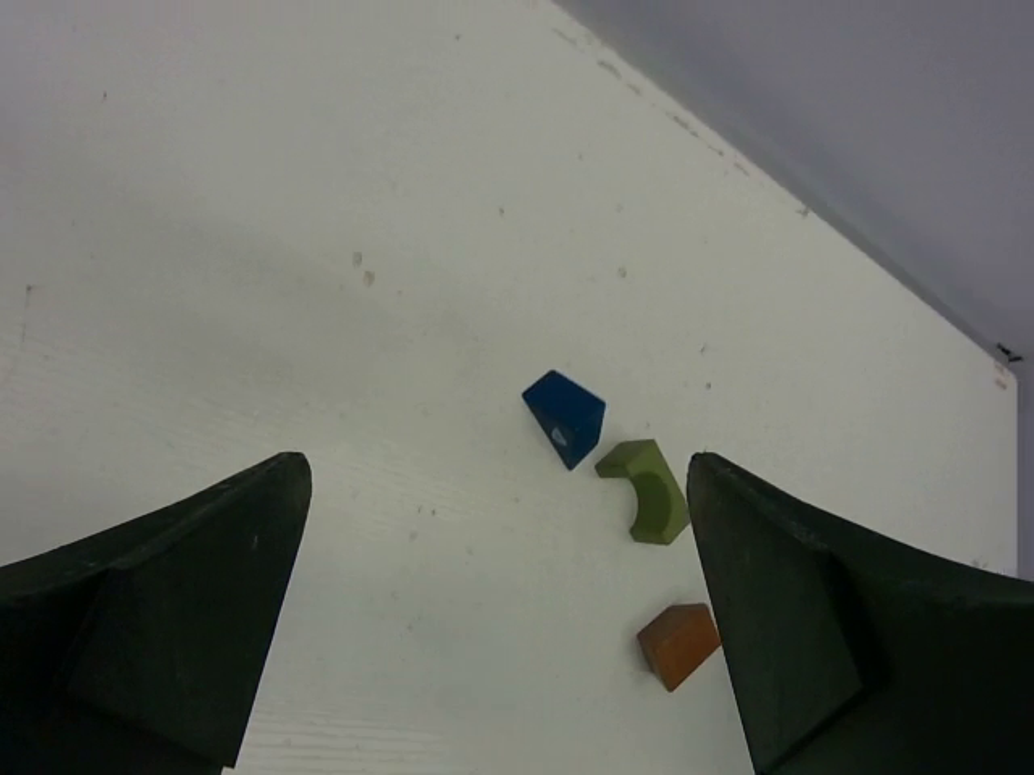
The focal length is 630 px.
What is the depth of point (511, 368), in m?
0.372
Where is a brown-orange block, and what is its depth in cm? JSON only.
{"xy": [680, 638], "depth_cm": 38.6}
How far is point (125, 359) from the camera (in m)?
0.264
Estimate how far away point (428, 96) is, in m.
0.364
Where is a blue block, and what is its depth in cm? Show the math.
Pixel: (569, 412)
Opposite edges: (535, 384), (595, 445)
Size in the image = sqrt((595 - 535)^2 + (445 - 384)^2) = 86 px
Real size ≈ 5.3 cm
Depth = focal length * real size / size in the image = 630 * 5.3 / 86 = 38.8 cm
